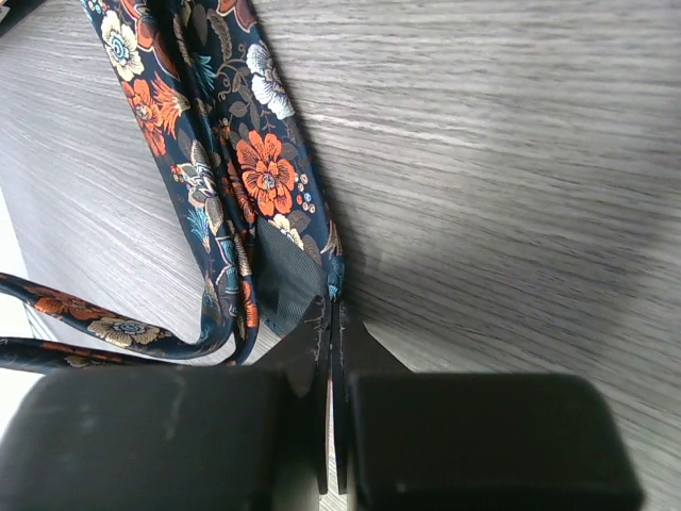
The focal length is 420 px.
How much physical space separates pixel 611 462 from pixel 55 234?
0.458 m

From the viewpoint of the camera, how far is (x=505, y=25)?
9.0 cm

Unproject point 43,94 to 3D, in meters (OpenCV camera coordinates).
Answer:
(-0.213, -0.115, 0.294)

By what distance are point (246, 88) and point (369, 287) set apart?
3.07 inches

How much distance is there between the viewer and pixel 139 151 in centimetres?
22.2

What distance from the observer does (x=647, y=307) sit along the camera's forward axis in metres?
0.089

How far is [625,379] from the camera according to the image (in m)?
0.096

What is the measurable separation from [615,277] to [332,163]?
84 millimetres

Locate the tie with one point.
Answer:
(249,160)

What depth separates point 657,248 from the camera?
0.276 feet

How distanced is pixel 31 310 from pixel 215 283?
1.962ft

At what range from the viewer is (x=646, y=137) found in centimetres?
8.0

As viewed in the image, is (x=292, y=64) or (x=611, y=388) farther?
(x=292, y=64)

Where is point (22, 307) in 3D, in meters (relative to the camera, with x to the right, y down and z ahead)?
(-0.493, 0.080, 0.637)

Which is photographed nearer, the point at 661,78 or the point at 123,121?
the point at 661,78

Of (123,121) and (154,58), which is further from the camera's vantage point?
(123,121)

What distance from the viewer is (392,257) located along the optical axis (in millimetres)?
131

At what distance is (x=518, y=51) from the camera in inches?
3.53
